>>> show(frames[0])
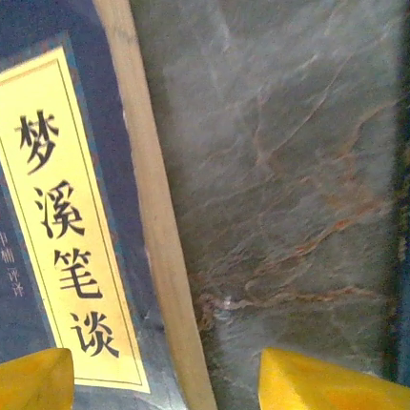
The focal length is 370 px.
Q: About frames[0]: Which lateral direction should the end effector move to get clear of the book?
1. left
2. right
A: 2. right
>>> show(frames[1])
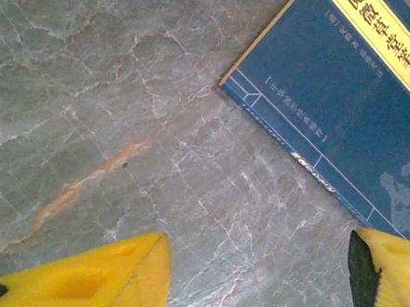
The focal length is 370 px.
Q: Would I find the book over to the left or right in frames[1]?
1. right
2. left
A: 1. right
